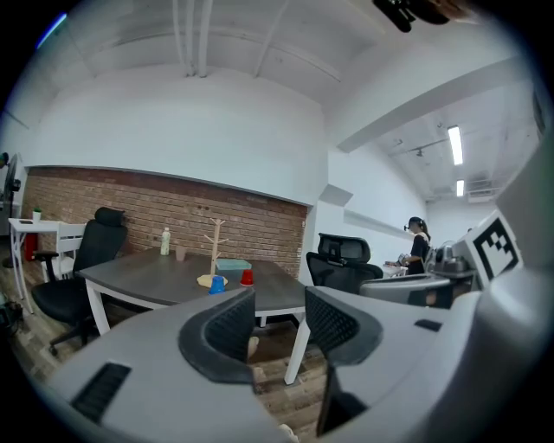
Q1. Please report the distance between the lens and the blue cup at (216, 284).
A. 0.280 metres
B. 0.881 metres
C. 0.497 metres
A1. C. 0.497 metres

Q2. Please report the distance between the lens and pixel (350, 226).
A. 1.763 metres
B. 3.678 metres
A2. A. 1.763 metres

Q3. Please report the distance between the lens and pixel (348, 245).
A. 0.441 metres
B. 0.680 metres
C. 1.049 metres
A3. B. 0.680 metres

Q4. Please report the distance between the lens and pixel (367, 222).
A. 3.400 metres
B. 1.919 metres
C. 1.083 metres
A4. B. 1.919 metres

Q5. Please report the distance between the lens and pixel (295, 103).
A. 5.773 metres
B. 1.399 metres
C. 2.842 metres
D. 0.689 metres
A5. B. 1.399 metres

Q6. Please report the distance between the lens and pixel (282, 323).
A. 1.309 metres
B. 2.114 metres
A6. A. 1.309 metres

